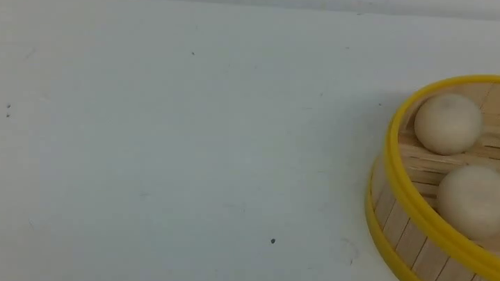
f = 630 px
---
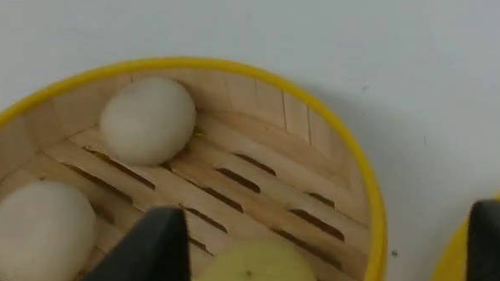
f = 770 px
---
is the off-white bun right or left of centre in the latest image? left
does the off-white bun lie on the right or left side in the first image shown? right
